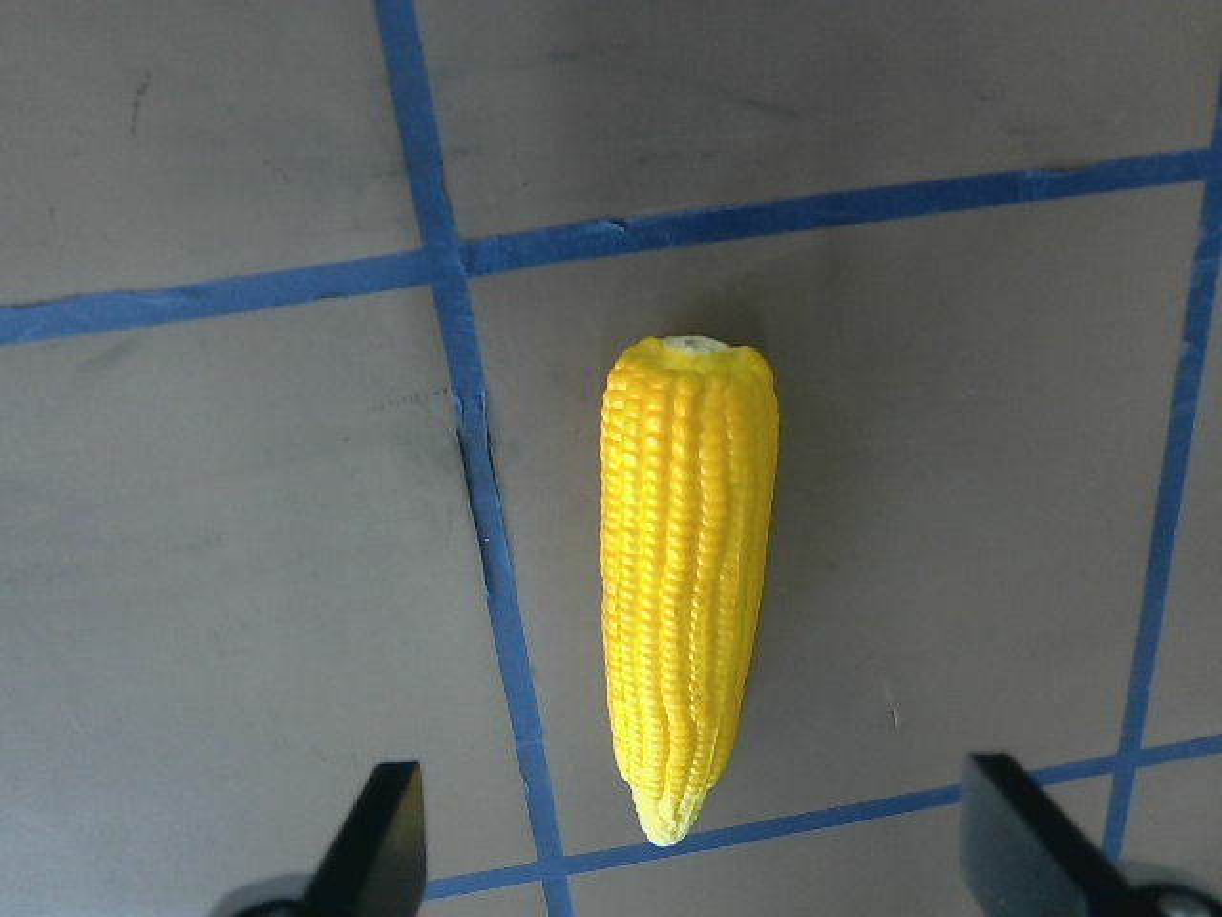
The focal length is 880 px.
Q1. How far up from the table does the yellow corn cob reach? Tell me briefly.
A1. It's 4.5 centimeters tall.

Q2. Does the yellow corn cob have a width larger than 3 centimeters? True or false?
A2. true

